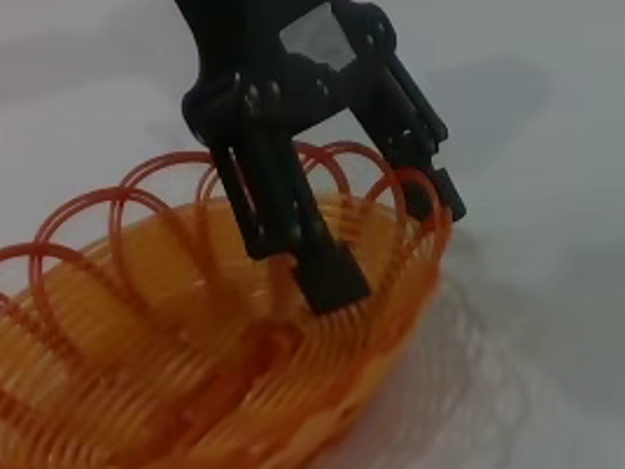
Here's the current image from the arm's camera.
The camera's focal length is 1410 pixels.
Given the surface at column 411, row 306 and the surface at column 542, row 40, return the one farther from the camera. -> The surface at column 542, row 40
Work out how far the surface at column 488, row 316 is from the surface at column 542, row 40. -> 8.7 inches
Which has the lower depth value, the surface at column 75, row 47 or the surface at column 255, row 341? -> The surface at column 255, row 341
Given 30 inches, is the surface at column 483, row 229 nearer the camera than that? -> Yes
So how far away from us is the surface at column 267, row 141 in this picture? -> 14.6 inches
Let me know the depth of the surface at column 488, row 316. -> 17.4 inches
